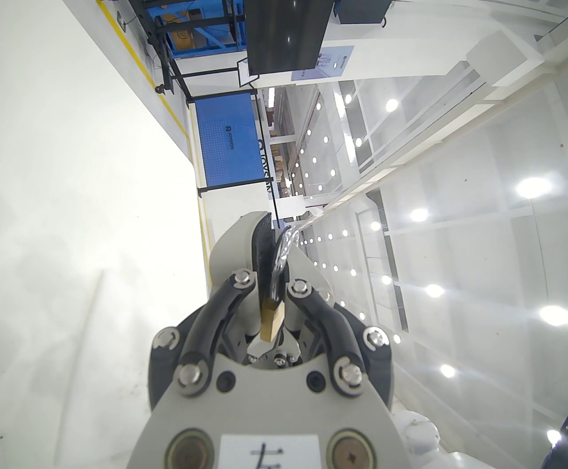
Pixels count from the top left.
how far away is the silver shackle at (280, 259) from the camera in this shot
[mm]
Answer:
approximately 135 mm
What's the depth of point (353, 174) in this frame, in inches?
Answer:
approximately 234.1 in
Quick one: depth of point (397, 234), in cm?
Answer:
approximately 525.8 cm
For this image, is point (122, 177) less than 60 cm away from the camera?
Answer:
yes
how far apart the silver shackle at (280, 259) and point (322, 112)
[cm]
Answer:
approximately 751.0 cm
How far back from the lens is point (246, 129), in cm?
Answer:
approximately 260.1 cm
